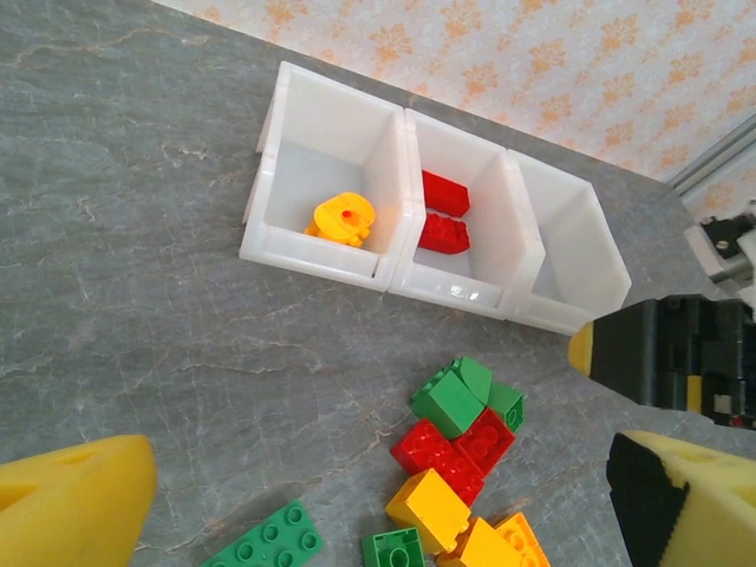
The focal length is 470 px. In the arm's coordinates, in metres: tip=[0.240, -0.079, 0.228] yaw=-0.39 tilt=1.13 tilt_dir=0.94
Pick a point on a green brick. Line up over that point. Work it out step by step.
Green brick: pixel (397, 548)
Where the gripper would land: (204, 557)
Offset right in the image ≈ 0.110 m
Offset up in the image ≈ 0.006 m
Image right, in the arm's axes = (cos(yaw), sin(yaw)) = (cos(-0.39), sin(-0.39)) = (0.925, -0.380)
Image up, in the arm's axes = (-sin(yaw), cos(yaw)) = (0.380, 0.925)
Move = offset right × image right + offset up × image up = 0.110 × (0.925, -0.380) + 0.006 × (0.380, 0.925) = (0.104, -0.036) m
Goal = tip + move = (0.240, -0.079) + (0.104, -0.036) = (0.344, -0.115) m
Length of the move = √(0.104² + (-0.036)²) = 0.110 m
Already lined up (within 0.02 m)? 0.110 ≥ 0.02, so no
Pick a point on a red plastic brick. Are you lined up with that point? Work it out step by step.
Red plastic brick: pixel (423, 449)
Where the gripper would land: (204, 557)
Offset right in the image ≈ 0.134 m
Offset up in the image ≈ 0.070 m
Image right, in the arm's axes = (cos(yaw), sin(yaw)) = (cos(-0.39), sin(-0.39)) = (0.925, -0.380)
Image up, in the arm's axes = (-sin(yaw), cos(yaw)) = (0.380, 0.925)
Move = offset right × image right + offset up × image up = 0.134 × (0.925, -0.380) + 0.070 × (0.380, 0.925) = (0.151, 0.014) m
Goal = tip + move = (0.240, -0.079) + (0.151, 0.014) = (0.391, -0.065) m
Length of the move = √(0.151² + 0.014²) = 0.152 m
Lined up (within 0.02 m)? 0.152 ≥ 0.02, so no
